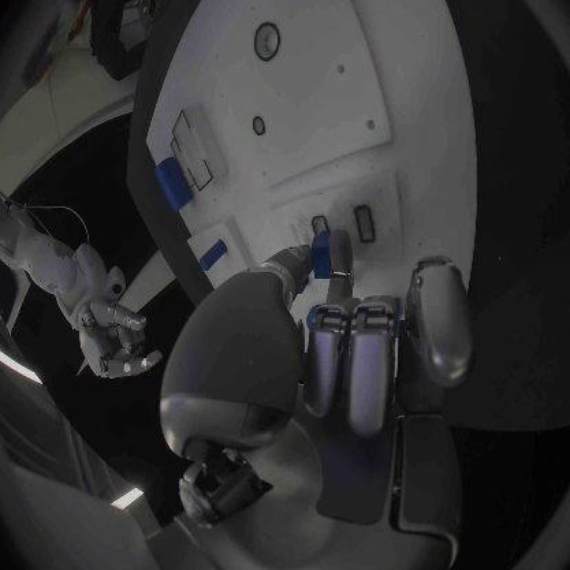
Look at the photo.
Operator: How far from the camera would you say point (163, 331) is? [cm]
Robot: 124.8 cm
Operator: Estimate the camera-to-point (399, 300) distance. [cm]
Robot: 14.1 cm
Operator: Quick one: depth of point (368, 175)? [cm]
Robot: 10.6 cm
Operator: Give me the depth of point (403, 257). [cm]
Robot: 12.4 cm
